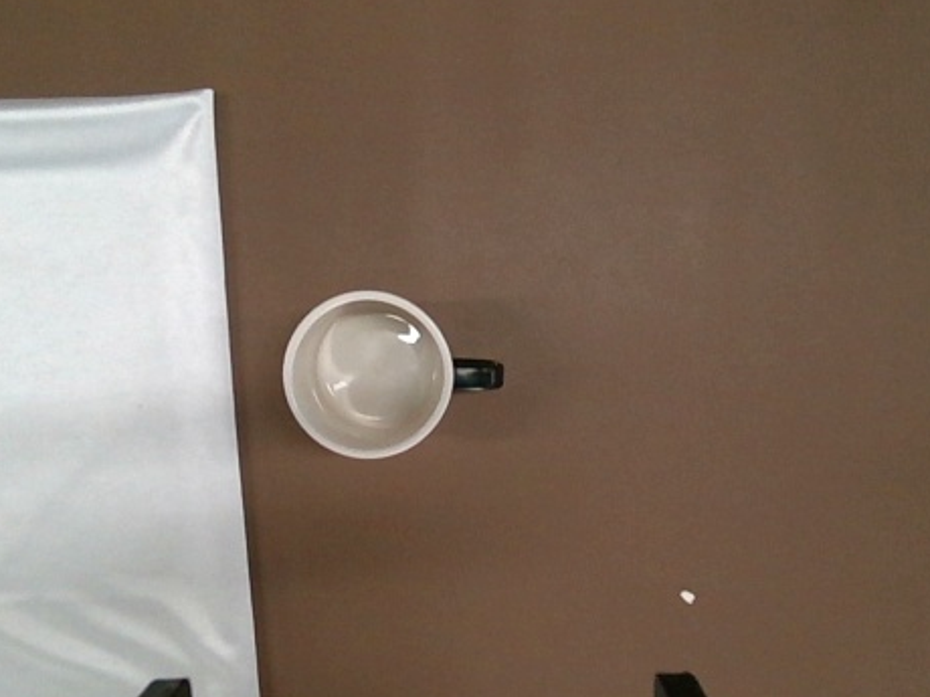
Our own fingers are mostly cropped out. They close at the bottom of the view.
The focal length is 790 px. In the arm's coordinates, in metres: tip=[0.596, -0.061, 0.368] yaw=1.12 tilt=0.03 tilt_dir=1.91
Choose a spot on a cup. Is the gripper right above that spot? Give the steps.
Cup: pixel (373, 374)
Going straight down, the gripper lands at: (445, 435)
Gap right in the picture ≈ -0.048 m
Gap up in the picture ≈ 0.041 m
Picture right, in the arm's axes = (cos(yaw), sin(yaw)) = (cos(1.12), sin(1.12)) = (0.436, 0.900)
Picture up, in the arm's axes = (-sin(yaw), cos(yaw)) = (-0.900, 0.436)
Move = gap right × picture right + gap up × picture up = -0.048 × (0.436, 0.900) + 0.041 × (-0.900, 0.436) = (-0.058, -0.025) m
New position = tip + move = (0.596, -0.061) + (-0.058, -0.025) = (0.538, -0.086) m
Length of the move = √((-0.058)² + (-0.025)²) = 0.063 m
Lined up (within 0.02 m)? 0.063 ≥ 0.02, so no
